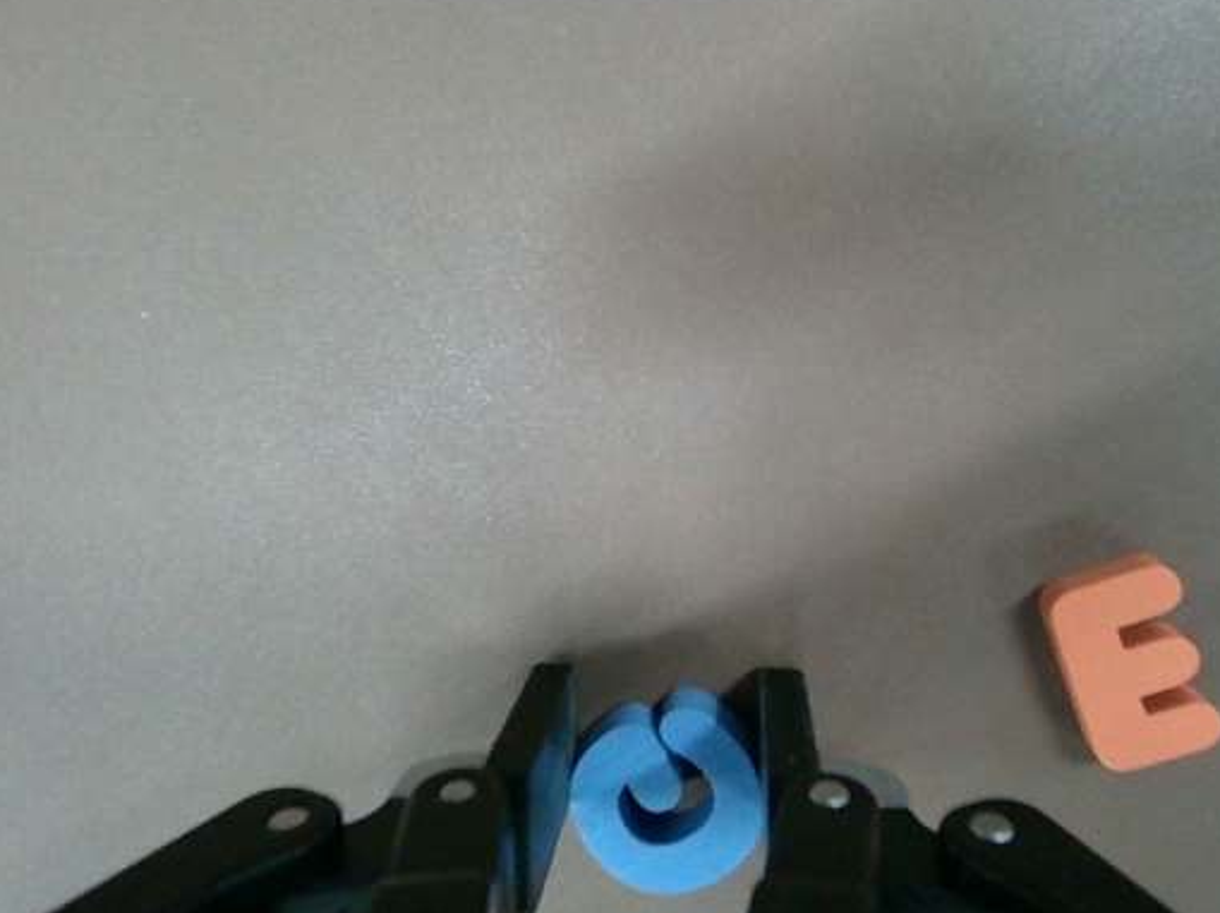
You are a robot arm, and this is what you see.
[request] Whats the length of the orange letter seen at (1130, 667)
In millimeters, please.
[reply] 33 mm.
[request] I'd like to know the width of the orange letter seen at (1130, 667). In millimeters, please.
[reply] 20 mm.
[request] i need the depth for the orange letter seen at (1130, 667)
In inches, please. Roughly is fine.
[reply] 6 in.
